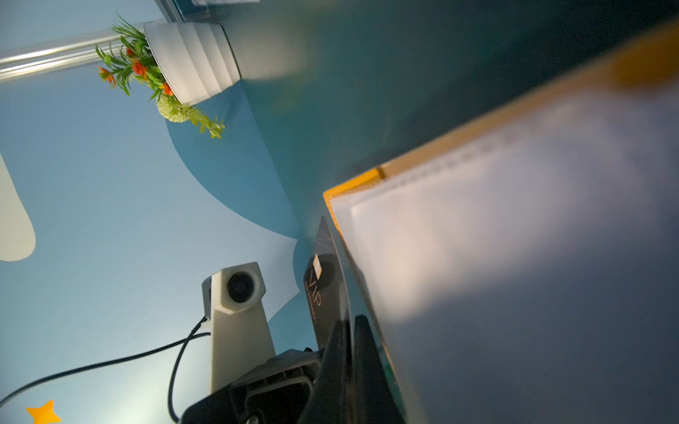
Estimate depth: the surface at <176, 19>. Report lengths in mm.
500 mm
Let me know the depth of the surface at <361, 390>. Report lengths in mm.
62 mm
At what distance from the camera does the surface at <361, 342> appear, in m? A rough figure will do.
0.08 m
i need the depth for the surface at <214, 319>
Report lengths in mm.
165 mm
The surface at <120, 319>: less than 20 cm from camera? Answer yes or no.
No
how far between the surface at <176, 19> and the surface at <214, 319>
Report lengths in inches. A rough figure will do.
24 in
